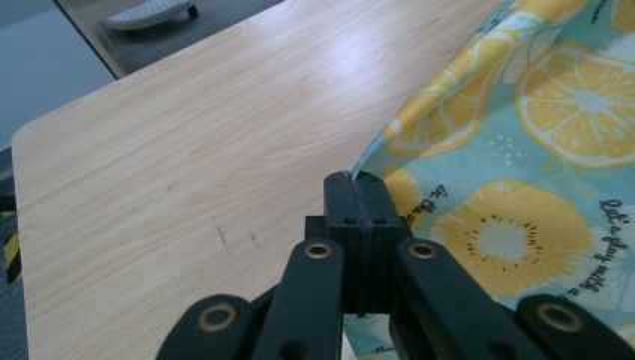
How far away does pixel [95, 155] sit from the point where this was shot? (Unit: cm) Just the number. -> 33.3
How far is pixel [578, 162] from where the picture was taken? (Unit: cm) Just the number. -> 11.2
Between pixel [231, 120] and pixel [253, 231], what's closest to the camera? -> pixel [253, 231]
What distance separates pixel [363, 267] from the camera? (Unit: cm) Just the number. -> 8.4
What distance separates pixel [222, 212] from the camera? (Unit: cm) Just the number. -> 27.0
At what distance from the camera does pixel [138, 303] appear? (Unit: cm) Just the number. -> 23.5
